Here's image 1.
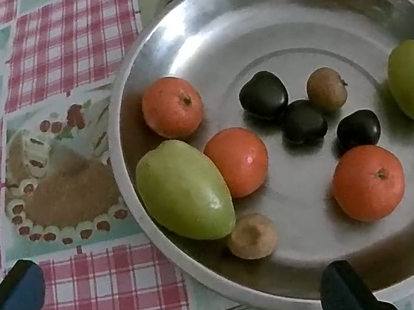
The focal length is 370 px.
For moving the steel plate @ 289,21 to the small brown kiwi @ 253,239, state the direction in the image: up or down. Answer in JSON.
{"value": "down"}
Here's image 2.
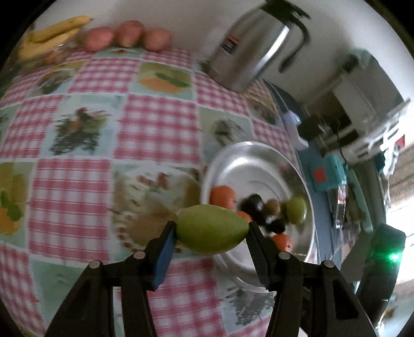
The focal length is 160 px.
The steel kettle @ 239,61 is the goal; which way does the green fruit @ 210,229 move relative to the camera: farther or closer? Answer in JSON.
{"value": "farther"}
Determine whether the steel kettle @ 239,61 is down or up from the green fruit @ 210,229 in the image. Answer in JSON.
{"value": "up"}
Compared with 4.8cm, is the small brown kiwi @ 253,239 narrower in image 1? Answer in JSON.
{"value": true}
